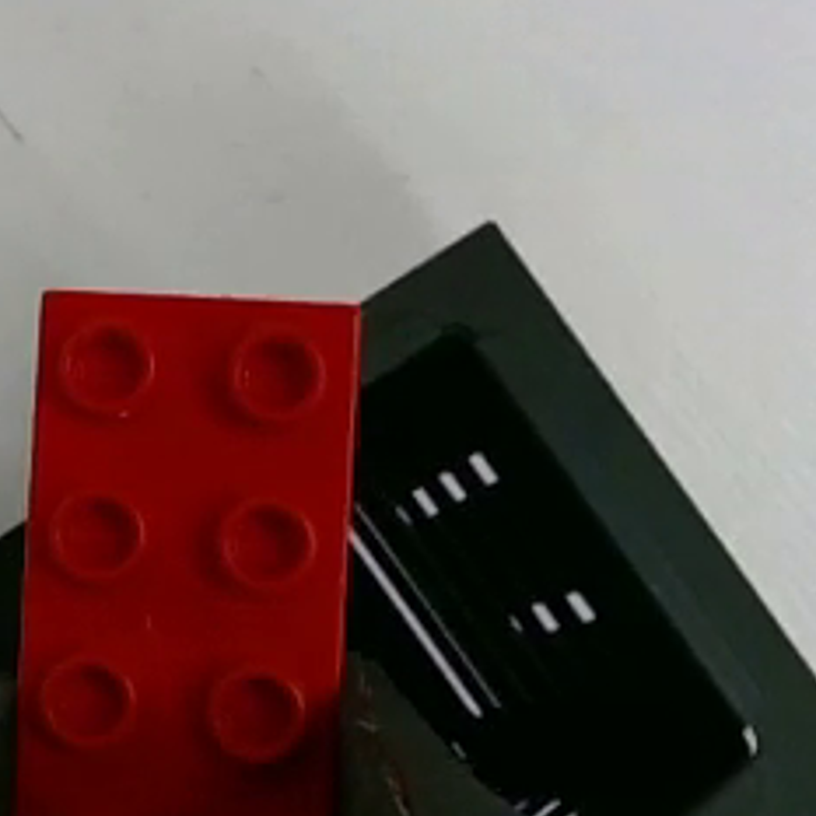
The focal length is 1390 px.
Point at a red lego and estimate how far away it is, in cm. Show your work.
Pixel: (194, 422)
Opposite edges: (26, 610), (341, 628)
Apparent size = sqrt((341 - 26)^2 + (628 - 610)^2) = 316 px
Real size: about 3.0 cm
Depth = focal length * real size / apparent size = 1390 * 3.0 / 316 = 13.2 cm
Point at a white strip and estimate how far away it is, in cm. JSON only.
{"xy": [467, 695], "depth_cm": 26.2}
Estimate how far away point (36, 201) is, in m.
0.328
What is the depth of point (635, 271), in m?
0.364
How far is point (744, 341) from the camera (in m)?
0.368
